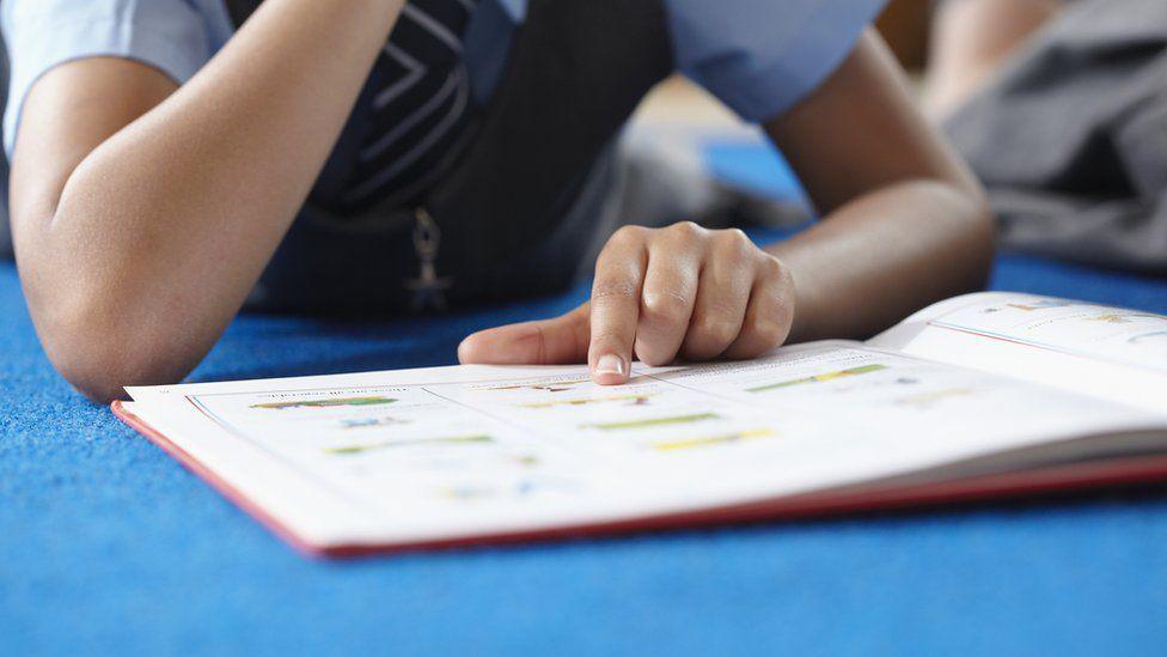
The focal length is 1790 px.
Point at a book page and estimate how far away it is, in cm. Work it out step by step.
Location: (597, 436)
Opposite edges: (138, 414), (1156, 421)
Apparent size = √((1156 - 138)² + (421 - 414)²) = 1018 px
Real size ≈ 31.0 cm
Distance from the camera = focal length × real size / apparent size = 1790 × 31.0 / 1018 = 54.5 cm
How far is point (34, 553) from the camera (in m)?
0.51
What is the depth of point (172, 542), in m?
0.51
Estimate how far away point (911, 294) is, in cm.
78.7
